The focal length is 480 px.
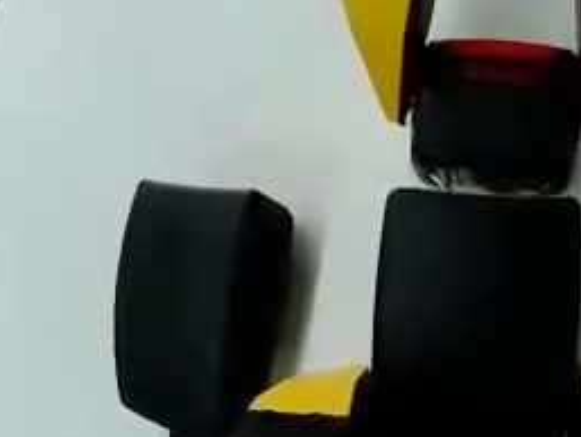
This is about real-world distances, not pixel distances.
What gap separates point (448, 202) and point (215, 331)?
2.85 inches

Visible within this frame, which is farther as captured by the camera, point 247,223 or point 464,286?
point 247,223

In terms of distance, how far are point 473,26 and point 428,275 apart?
10.8 cm

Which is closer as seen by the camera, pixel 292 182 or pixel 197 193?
pixel 197 193

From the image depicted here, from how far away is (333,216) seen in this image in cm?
15.6

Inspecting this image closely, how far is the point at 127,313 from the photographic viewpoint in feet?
0.463

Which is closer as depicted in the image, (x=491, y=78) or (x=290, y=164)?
(x=491, y=78)

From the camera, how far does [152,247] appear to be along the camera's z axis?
0.464 feet

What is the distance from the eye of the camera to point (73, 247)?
0.654 feet

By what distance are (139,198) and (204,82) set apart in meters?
0.072

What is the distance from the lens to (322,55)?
18.1cm

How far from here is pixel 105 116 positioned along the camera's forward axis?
0.716ft

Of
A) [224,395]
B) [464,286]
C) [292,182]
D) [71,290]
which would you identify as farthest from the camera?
[71,290]

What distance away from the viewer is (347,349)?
0.464 ft

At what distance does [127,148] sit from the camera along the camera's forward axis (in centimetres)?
20.4

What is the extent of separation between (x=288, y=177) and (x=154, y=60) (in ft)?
0.337

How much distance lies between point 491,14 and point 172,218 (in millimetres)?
136

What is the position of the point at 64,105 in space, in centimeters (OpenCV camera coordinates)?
(-12.8, -5.3, 23.7)

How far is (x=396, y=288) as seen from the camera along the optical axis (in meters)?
0.108

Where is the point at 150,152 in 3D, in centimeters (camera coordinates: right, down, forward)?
(-6.1, -2.5, 19.7)

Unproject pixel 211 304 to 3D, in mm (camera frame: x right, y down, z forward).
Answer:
(-23, 24, 132)

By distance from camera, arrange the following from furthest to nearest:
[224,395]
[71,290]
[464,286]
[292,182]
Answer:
[71,290] > [292,182] > [224,395] > [464,286]

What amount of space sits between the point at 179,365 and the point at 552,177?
4.70 inches
